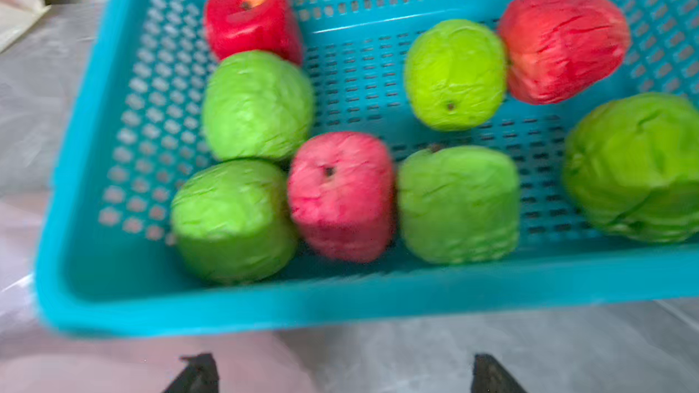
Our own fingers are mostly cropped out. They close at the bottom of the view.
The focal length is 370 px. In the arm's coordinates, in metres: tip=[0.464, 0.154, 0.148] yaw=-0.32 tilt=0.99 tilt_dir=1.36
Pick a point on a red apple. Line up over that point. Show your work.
Red apple: at (251, 20)
Going straight down, the gripper lands at: (380, 383)
Offset right in the picture ≈ -0.070 m
Offset up in the picture ≈ 0.197 m
Picture right, in the arm's axes = (cos(yaw), sin(yaw)) = (cos(-0.32), sin(-0.32)) = (0.949, -0.315)
Picture up, in the arm's axes = (-sin(yaw), cos(yaw)) = (0.315, 0.949)
Move = offset right * picture right + offset up * picture up = -0.070 * (0.949, -0.315) + 0.197 * (0.315, 0.949) = (-0.004, 0.209) m
Goal = tip + move = (0.464, 0.154) + (-0.004, 0.209) = (0.460, 0.363) m
Length of the move = sqrt((-0.004)^2 + 0.209^2) = 0.209 m
Lined up already (within 0.02 m)? 0.209 >= 0.02, so no
